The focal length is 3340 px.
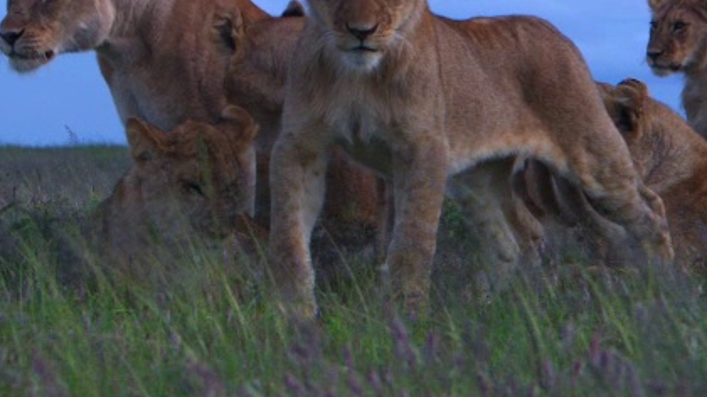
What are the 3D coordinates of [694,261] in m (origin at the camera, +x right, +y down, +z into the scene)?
(1.52, 0.28, 14.95)

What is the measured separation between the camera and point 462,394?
7748 mm

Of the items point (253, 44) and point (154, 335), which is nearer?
point (154, 335)

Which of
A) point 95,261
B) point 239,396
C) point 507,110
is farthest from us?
point 507,110

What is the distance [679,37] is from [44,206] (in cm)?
856

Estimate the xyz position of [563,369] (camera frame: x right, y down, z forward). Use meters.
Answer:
(0.55, 0.45, 8.73)

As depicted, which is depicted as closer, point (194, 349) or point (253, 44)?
point (194, 349)

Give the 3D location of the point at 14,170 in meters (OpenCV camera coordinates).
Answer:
(-2.99, -0.24, 29.42)

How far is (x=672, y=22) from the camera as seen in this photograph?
2414cm

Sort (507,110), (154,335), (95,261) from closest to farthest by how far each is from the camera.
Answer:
(154,335), (95,261), (507,110)

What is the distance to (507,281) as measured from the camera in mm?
12562

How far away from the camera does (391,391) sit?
7871 mm

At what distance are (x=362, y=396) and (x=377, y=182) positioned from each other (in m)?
8.38

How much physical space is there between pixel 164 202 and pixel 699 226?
4.40 metres

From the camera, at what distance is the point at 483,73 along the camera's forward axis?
13811mm

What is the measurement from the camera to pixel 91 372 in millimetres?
8230

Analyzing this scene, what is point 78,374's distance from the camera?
8.15 meters

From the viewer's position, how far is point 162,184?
11983mm

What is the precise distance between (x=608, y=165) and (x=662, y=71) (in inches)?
377

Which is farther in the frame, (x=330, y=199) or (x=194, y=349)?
(x=330, y=199)

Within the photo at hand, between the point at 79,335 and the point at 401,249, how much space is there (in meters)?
3.08

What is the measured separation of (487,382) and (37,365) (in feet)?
3.56

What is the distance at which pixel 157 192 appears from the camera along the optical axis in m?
12.0
